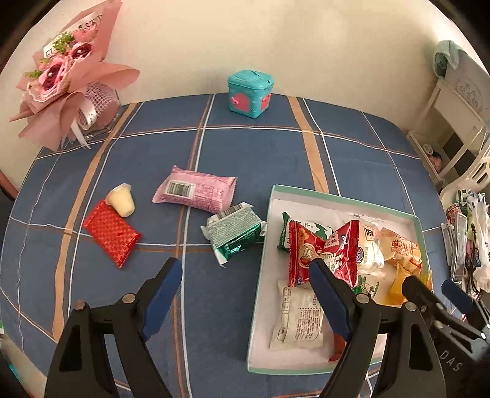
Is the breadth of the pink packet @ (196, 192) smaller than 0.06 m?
yes
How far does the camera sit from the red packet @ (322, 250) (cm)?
17.5 cm
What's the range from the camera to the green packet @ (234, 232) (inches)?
8.0 in
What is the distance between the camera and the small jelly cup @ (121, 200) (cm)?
22.7 cm
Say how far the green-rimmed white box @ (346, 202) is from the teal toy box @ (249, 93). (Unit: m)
0.262 m
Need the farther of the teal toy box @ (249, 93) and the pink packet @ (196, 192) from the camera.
the teal toy box
